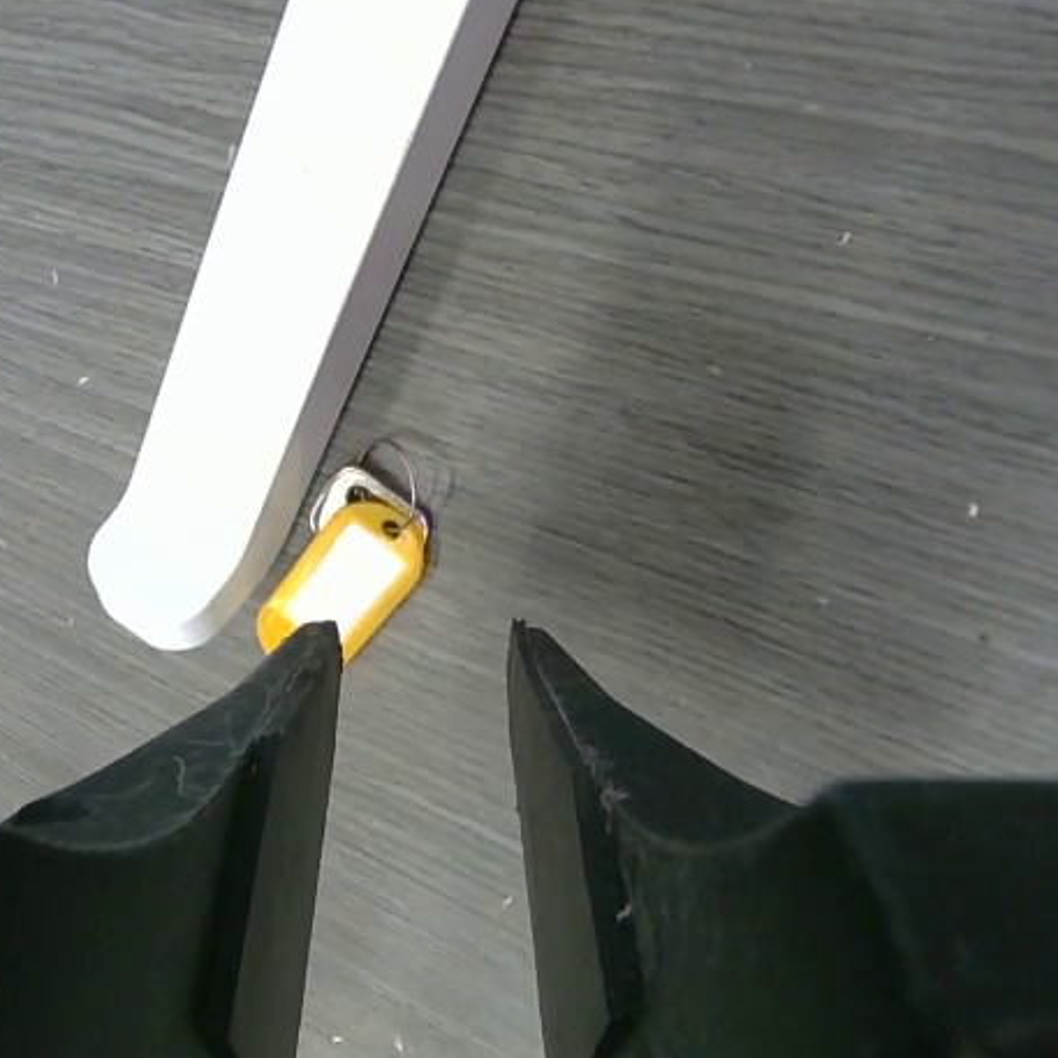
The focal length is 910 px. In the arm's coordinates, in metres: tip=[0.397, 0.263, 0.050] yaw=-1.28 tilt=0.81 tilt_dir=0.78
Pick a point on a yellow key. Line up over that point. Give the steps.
Yellow key: pixel (362, 566)
Spot straight below the gripper: (496, 600)
Gap right in the picture ≈ -0.025 m
Gap up in the picture ≈ 0.006 m
Picture right, in the arm's axes = (cos(yaw), sin(yaw)) = (cos(-1.28), sin(-1.28)) = (0.287, -0.958)
Picture up, in the arm's axes = (-sin(yaw), cos(yaw)) = (0.958, 0.287)
Move = gap right × picture right + gap up × picture up = -0.025 × (0.287, -0.958) + 0.006 × (0.958, 0.287) = (-0.001, 0.026) m
New position = tip + move = (0.397, 0.263) + (-0.001, 0.026) = (0.396, 0.289) m
Length of the move = √((-0.001)² + 0.026²) = 0.026 m
Lined up before the move (within 0.02 m)? 0.026 ≥ 0.02, so no
